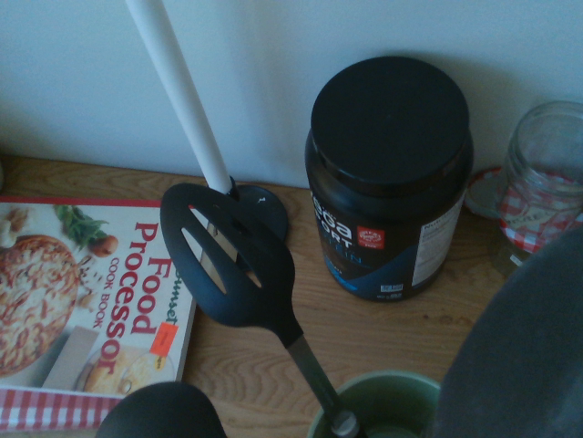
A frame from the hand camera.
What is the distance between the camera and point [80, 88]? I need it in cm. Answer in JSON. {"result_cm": 54.2}
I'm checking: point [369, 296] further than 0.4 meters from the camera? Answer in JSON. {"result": true}
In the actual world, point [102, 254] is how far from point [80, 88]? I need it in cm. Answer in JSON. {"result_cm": 17.5}
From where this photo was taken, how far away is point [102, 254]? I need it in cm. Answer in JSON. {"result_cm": 59.8}
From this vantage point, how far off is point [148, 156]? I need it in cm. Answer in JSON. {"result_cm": 63.8}
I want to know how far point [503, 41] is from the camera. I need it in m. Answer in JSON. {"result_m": 0.388}
